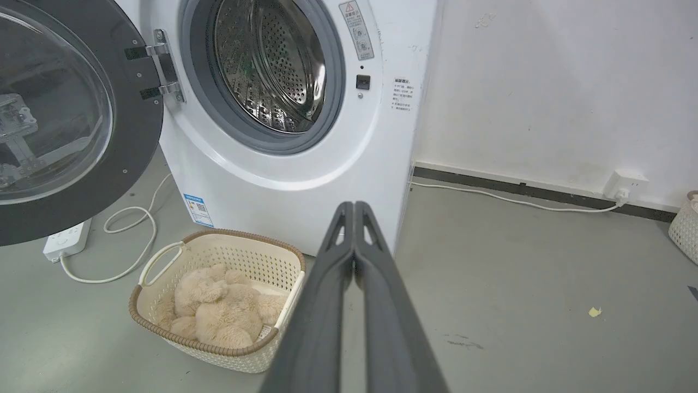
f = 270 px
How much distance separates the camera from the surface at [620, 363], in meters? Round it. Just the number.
0.53

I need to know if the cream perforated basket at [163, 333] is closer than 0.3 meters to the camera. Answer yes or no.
no

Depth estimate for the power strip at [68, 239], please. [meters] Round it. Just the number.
0.75

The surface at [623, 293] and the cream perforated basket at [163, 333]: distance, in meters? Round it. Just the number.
1.04

